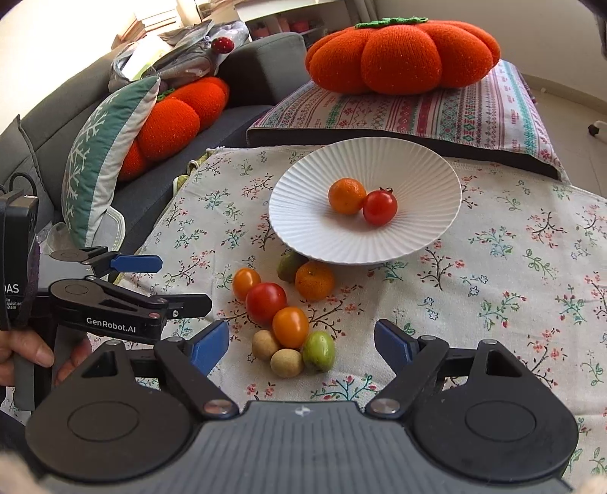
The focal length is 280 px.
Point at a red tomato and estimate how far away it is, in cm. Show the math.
Pixel: (266, 299)
Edges: (249, 317), (279, 285)
Size in the image = sqrt((279 - 249)^2 + (317 - 285)^2) = 44 px
True size: about 4.1 cm
Depth = focal length * true size / size in the image = 280 * 4.1 / 44 = 26.1 cm
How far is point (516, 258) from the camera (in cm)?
22.8
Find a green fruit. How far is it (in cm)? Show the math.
Pixel: (319, 347)
Edges: (313, 369), (326, 333)
Size in the image = sqrt((326 - 313)^2 + (369 - 333)^2) = 38 px
True size: about 3.1 cm
Depth = focal length * true size / size in the image = 280 * 3.1 / 38 = 22.8 cm
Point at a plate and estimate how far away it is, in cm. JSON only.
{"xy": [426, 187], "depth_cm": 29.1}
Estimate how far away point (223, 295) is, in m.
0.309
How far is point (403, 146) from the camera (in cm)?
33.0
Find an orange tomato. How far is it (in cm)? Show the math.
Pixel: (289, 323)
Edges: (287, 347), (293, 307)
Size in the image = sqrt((293 - 287)^2 + (347 - 307)^2) = 40 px
True size: about 3.6 cm
Depth = focal length * true size / size in the image = 280 * 3.6 / 40 = 25.2 cm
